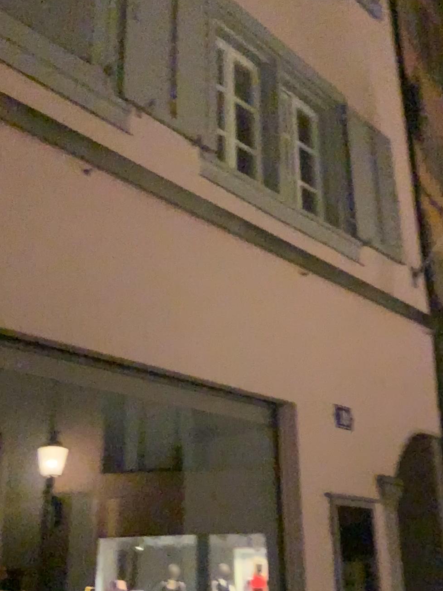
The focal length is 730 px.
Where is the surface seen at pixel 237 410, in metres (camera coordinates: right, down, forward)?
(0.10, 0.70, 4.42)

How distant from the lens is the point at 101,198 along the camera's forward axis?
3.79 meters

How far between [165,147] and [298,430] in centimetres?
191

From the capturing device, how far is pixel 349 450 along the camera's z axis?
16.0 ft

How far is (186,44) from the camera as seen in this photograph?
469 centimetres

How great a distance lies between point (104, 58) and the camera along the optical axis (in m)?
4.08

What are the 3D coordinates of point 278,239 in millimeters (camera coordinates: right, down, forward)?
(382, -375, 4889)

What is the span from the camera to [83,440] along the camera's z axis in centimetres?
460

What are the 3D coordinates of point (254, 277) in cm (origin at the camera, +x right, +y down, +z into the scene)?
(21, -12, 461)

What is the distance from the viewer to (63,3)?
13.0 feet

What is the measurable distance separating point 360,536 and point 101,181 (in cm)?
263

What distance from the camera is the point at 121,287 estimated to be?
147 inches

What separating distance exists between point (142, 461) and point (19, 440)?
31.4 inches

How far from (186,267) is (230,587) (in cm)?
202

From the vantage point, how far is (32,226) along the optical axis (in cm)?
341

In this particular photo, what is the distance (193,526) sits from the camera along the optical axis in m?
4.86
